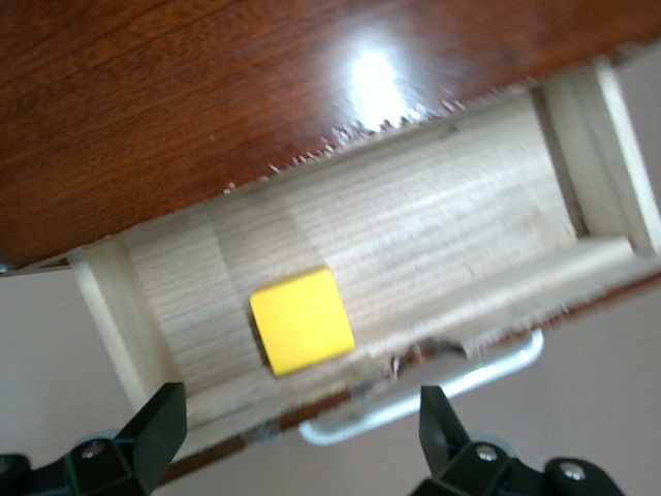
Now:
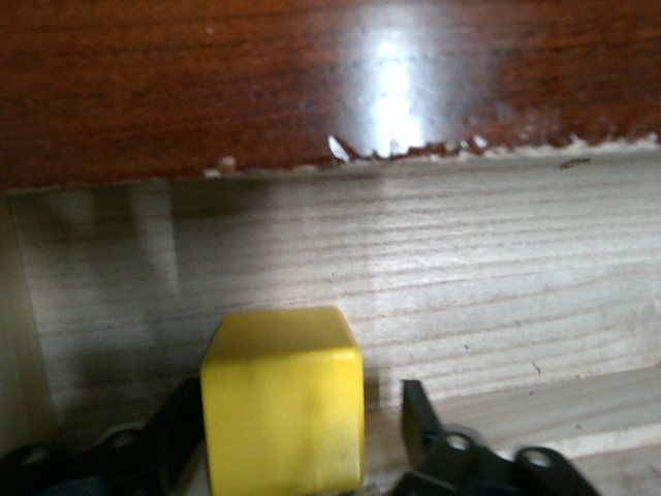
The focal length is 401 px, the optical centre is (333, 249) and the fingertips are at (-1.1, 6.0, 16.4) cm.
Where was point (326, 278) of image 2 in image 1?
[314, 247]
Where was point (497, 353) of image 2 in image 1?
[439, 268]
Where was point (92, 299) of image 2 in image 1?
[183, 294]
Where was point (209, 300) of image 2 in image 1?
[248, 278]
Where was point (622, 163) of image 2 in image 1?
[480, 124]
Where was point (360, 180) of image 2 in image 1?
[317, 183]
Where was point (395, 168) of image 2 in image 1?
[335, 168]
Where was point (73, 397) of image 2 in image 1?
[187, 355]
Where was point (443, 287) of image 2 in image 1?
[389, 234]
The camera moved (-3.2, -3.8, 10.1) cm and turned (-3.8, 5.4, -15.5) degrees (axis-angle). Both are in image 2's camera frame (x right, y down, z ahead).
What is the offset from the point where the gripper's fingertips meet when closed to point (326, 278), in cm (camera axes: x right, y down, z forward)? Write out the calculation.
Same point in image 1: (314, 247)
Lens distortion: small
Corrected for the turn = (314, 247) rotated by (3.8, -5.4, 15.5) degrees = (281, 210)
Parallax in y = 210 - 278 = -68 px
Pixels from centre = 210 - 249 = -39 px
Depth = (focal length * move down - pixels from centre * move ahead) / parallax = (401 * (-3.8) - (-39) * 10.1) / (-68) = (-1523.8 - (-393.9)) / (-68) = -1129.9 / (-68) = 16.6 cm
Right of the camera = (x - centre x) * depth / focal length = (326 - 333) * 16.6 / 401 = -0.3 cm
Down from the camera = (y - centre y) * depth / focal length = (278 - 249) * 16.6 / 401 = 1.2 cm
Offset = (right, down, depth) - fingertips = (-0.3, 1.2, 16.6) - (-1.1, 6.0, 16.4) = (0.8, -4.8, 0.2) cm
Between the fingers? no
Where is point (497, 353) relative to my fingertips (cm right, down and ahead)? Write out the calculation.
Same point in image 1: (439, 268)
Lens distortion: small
Corrected for the turn = (439, 268) rotated by (3.8, -5.4, 15.5) degrees = (394, 264)
Parallax in x = 394 - 497 = -103 px
Pixels from centre = 394 - 333 = 61 px
Depth = (focal length * move right - pixels from centre * move ahead) / parallax = (401 * (-3.2) - 61 * 10.1) / (-103) = (-1283.2 - 616.1) / (-103) = -1899.3 / (-103) = 18.4 cm
Right of the camera = (x - centre x) * depth / focal length = (497 - 333) * 18.4 / 401 = 7.5 cm
Down from the camera = (y - centre y) * depth / focal length = (353 - 249) * 18.4 / 401 = 4.8 cm
Offset = (right, down, depth) - fingertips = (7.5, 4.8, 18.4) - (-1.1, 6.0, 16.4) = (8.6, -1.2, 2.0) cm
Between the fingers? no
